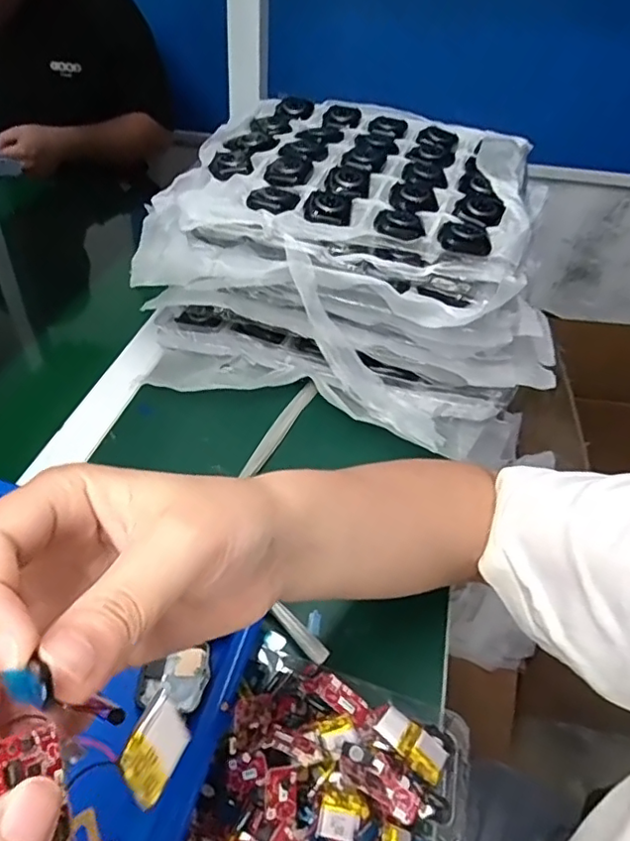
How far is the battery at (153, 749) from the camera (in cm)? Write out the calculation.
Endpoints: (164, 688), (146, 810)
Real size ≈ 3.2 cm
Apparent size = √((164 − 146)² + (810 − 688)²) = 123 px
Focal length ≈ 580 px
Distance from the camera = focal length × real size / apparent size = 580 × 3.2 / 123 = 15.1 cm
